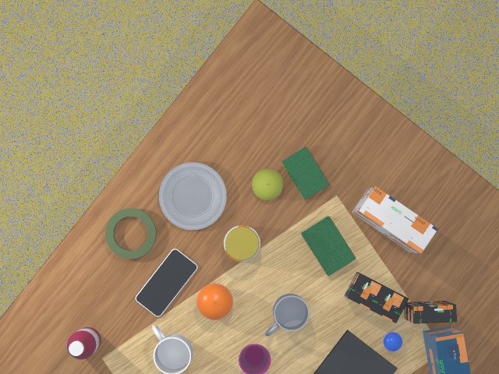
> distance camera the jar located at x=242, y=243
~3.15 metres
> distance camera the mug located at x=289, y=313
~3.24 metres
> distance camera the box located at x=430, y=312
~3.07 metres
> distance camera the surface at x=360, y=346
~3.22 metres
